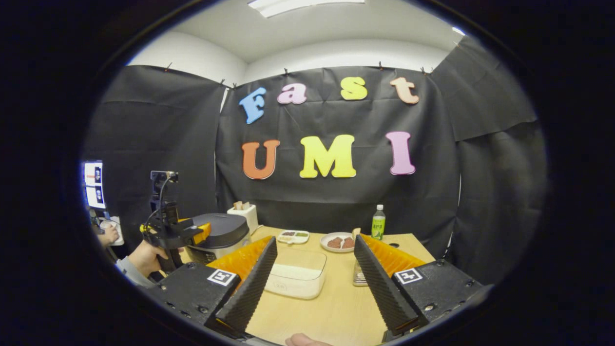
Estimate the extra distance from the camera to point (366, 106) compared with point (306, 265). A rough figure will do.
508mm
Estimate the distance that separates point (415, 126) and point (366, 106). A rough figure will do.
384mm
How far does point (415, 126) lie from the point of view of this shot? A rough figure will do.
827mm
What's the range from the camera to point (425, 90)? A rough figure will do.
791mm
